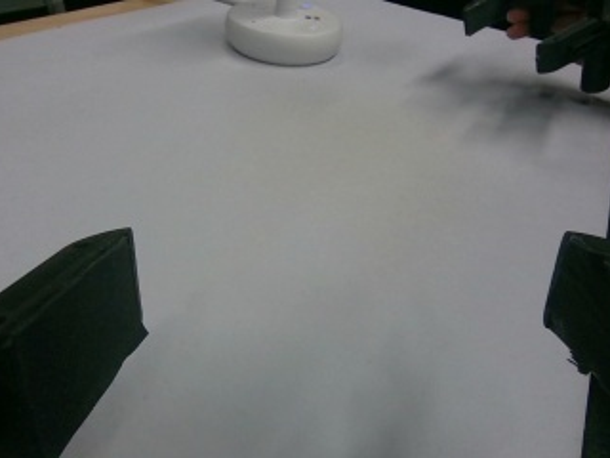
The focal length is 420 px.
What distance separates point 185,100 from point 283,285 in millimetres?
199

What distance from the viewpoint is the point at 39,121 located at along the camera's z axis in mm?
282

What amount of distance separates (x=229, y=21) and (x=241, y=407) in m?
0.359

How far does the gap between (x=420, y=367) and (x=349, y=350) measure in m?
0.030

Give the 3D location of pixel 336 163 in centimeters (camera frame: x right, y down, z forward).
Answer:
(2.1, -4.4, 27.8)

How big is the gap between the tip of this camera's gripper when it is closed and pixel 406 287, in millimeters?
101

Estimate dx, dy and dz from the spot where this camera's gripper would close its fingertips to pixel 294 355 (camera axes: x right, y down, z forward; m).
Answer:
(-0.013, 0.044, 0.056)

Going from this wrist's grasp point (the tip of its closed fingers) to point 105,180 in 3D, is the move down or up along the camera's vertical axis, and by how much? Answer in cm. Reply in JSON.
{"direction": "up", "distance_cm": 3.6}

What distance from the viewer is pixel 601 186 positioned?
29.1 centimetres

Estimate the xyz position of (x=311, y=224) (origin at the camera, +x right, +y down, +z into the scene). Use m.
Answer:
(0.004, -0.003, 0.230)

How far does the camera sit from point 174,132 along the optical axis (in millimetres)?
287

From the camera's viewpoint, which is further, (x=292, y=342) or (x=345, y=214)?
(x=345, y=214)

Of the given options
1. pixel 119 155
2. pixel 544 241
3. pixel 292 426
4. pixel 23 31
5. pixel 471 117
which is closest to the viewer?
pixel 292 426

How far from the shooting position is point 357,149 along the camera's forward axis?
29.3cm

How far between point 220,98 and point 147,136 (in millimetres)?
77

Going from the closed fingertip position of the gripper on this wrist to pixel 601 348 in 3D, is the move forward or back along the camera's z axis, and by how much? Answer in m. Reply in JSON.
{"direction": "back", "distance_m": 0.041}

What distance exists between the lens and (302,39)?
14.82 inches

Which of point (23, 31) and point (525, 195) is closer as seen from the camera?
point (525, 195)

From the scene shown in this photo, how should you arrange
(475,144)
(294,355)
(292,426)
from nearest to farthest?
1. (292,426)
2. (294,355)
3. (475,144)

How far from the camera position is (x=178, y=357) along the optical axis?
16.4 cm

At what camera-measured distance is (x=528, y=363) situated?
0.583 ft

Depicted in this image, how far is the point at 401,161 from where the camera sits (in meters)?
0.287

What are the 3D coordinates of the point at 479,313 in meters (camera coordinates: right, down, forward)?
(0.082, 0.040, 0.195)

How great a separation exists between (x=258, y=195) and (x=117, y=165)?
0.297 ft

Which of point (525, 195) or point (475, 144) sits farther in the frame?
point (475, 144)

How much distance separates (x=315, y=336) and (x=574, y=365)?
4.42 inches

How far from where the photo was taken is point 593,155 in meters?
0.322
